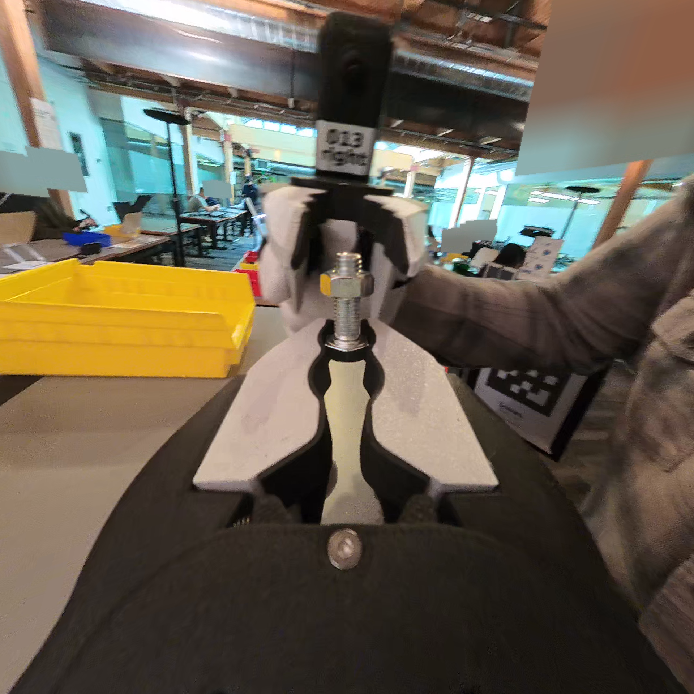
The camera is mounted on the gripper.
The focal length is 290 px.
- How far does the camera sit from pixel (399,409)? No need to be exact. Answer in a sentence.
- From where the picture was taken, pixel (399,409) is about 80 millimetres away.
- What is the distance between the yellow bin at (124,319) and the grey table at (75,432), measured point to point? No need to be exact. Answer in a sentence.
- The distance separating the yellow bin at (124,319) and the grey table at (75,432) is roughly 127 millimetres.
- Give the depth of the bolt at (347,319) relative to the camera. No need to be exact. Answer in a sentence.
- The bolt at (347,319) has a depth from the camera of 102 millimetres.
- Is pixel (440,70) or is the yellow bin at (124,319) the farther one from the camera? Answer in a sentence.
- As for pixel (440,70) and the yellow bin at (124,319), the farther away is pixel (440,70).
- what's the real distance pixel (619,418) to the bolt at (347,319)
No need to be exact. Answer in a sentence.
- Going straight from pixel (619,418) to the bolt at (347,319) covers 318 millimetres.
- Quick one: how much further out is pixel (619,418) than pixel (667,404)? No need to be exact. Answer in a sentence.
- The front-to-back separation from pixel (667,404) back to pixel (619,418) is 60 millimetres.
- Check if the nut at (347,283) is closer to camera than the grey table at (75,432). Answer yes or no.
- Yes
